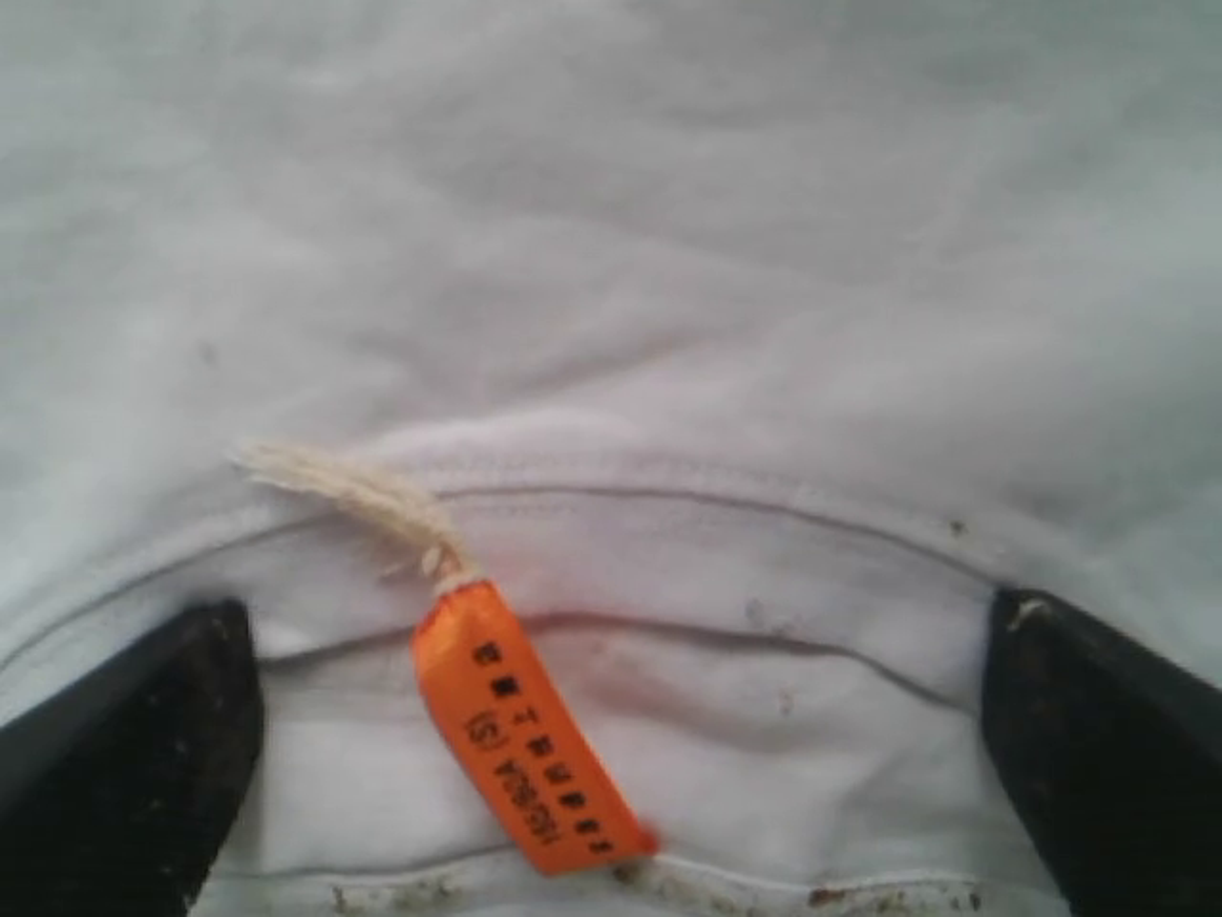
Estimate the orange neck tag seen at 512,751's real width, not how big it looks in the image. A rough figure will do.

About 13 millimetres across.

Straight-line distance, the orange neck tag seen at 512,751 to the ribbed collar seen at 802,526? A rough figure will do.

44 millimetres

